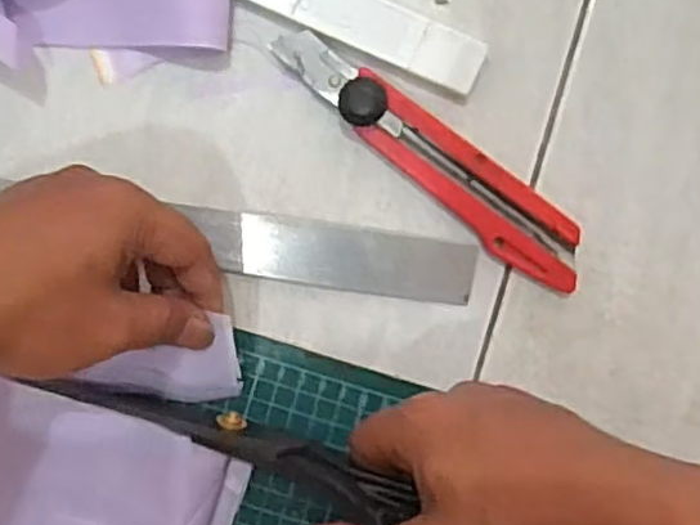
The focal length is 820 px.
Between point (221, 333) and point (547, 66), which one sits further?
point (547, 66)

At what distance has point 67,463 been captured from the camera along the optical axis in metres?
0.373

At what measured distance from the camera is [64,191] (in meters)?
0.292

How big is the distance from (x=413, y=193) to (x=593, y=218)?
0.271ft

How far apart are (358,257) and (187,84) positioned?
11.5cm

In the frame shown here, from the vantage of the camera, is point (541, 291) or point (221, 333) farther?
point (541, 291)

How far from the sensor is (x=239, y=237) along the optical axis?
0.387m

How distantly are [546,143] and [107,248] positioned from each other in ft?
0.688

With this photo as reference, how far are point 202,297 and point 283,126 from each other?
0.092 metres

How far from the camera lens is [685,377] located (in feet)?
1.291

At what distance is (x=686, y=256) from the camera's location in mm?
390

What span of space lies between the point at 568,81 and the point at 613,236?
7.4cm

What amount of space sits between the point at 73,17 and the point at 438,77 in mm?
172

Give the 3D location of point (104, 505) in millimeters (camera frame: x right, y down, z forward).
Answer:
(-113, 111, 370)

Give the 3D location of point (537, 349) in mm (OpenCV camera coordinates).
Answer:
(86, 40, 395)

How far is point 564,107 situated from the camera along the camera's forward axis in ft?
1.272

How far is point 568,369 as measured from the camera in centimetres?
39.5

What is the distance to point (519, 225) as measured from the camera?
0.384 meters

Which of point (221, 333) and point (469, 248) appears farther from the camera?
point (469, 248)

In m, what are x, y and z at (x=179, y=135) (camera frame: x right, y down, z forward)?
(-0.081, -0.060, 0.382)

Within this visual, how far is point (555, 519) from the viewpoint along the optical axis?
281mm
